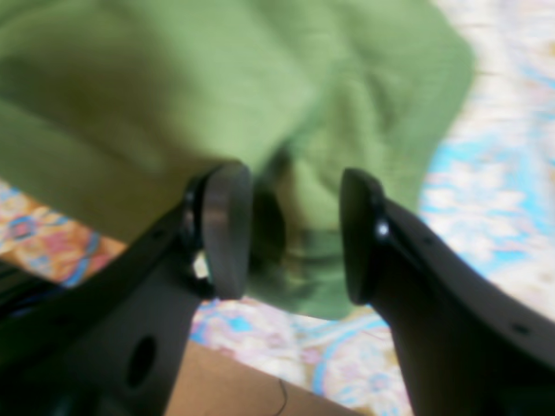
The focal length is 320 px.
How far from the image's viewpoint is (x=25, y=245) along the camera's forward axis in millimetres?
202

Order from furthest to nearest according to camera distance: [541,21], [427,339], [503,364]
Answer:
[541,21] > [427,339] > [503,364]

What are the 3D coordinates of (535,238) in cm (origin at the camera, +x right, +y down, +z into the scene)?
(16.8, 2.0, 19.9)

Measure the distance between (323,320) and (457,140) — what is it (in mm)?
143

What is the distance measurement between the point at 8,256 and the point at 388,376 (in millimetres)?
258

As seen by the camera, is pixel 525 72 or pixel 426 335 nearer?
pixel 426 335

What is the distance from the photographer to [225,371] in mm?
1010

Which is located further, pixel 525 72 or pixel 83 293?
pixel 525 72

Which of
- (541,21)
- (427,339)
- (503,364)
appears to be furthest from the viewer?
(541,21)

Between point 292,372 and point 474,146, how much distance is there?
18.8 centimetres

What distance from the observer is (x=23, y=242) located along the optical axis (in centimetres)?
20.2

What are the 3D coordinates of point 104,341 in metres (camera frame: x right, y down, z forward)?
(-0.031, 0.024, 0.058)

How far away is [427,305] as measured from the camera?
0.221ft

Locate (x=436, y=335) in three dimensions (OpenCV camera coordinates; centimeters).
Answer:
(3.4, 2.7, 6.5)

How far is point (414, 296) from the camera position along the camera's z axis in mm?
72

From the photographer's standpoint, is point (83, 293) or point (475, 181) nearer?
point (83, 293)

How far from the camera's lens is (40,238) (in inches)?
7.94

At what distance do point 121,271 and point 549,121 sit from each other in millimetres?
246

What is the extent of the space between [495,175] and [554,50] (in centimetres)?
8.3

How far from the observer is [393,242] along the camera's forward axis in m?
0.08

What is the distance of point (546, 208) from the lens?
19.6 centimetres

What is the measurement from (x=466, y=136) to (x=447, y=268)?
0.524 feet

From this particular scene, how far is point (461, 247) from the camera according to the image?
0.20 meters
